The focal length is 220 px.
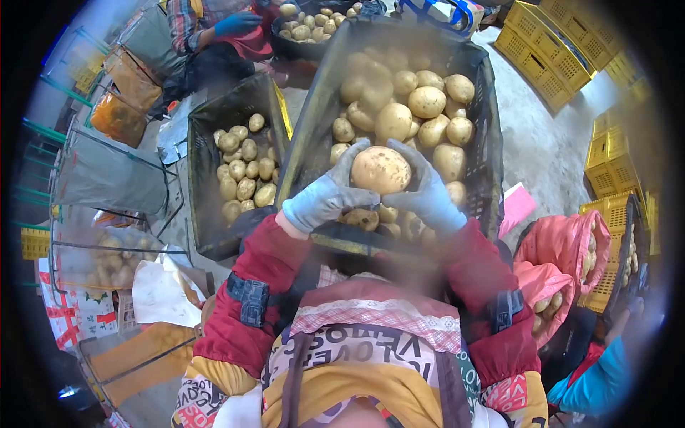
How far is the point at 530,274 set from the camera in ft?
1.588

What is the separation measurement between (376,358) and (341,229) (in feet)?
0.714

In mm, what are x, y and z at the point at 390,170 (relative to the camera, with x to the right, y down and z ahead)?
(64, -68, 289)

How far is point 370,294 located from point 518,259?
75.8cm

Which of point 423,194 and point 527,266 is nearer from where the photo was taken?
point 423,194

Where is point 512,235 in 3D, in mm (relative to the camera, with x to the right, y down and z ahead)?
(702, 62, 706)

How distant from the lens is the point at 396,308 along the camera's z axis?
265 mm

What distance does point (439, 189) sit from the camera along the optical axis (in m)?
0.303

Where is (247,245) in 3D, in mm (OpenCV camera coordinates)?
(-144, 38, 307)

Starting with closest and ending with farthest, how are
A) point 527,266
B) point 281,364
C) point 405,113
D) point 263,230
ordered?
point 281,364 → point 263,230 → point 405,113 → point 527,266

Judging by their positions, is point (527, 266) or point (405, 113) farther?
point (527, 266)

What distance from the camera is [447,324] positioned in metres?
0.254

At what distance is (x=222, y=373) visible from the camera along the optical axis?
0.174 metres

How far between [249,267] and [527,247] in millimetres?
935

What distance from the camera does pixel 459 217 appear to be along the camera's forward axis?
30.4cm

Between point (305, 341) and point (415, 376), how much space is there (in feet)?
0.437

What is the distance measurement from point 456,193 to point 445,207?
0.161 m

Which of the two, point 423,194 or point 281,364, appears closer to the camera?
point 281,364

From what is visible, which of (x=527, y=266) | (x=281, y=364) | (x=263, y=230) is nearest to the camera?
(x=281, y=364)

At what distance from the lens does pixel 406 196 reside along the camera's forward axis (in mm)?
304

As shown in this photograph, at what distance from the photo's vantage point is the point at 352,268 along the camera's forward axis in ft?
1.959

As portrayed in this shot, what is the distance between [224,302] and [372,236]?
0.884ft

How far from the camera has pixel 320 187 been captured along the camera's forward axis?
299 millimetres
